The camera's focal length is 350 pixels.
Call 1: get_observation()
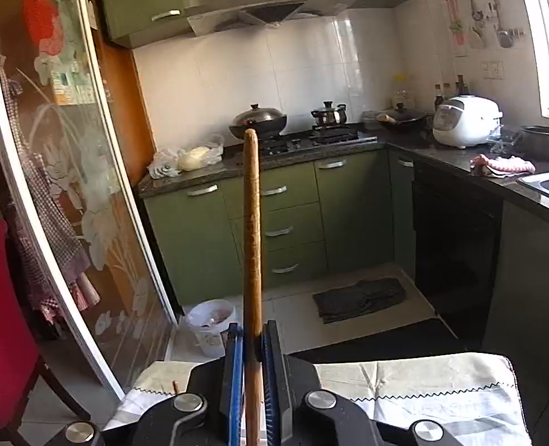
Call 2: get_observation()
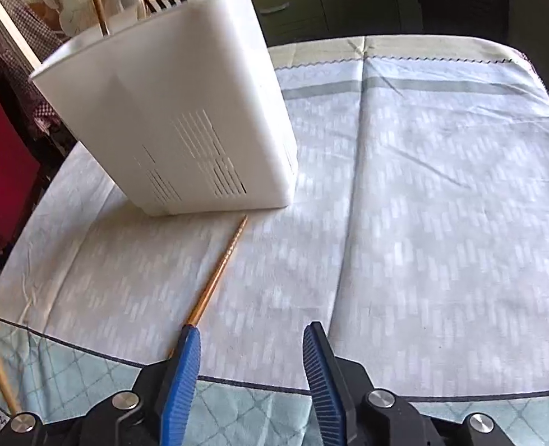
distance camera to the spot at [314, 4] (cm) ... 145
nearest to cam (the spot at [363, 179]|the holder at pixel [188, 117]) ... holder at pixel [188, 117]
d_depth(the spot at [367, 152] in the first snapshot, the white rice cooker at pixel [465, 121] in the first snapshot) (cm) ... 45
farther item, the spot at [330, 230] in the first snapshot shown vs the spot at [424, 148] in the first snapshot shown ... spot at [330, 230] in the first snapshot shown
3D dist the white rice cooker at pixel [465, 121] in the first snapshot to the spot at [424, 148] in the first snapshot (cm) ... 23
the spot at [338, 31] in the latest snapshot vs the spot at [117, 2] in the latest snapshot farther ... spot at [338, 31] in the latest snapshot
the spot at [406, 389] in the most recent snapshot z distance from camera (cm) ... 15
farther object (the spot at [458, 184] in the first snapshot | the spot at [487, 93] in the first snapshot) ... spot at [487, 93] in the first snapshot
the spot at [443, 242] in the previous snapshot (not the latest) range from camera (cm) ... 130
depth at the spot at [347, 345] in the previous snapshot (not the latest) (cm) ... 147
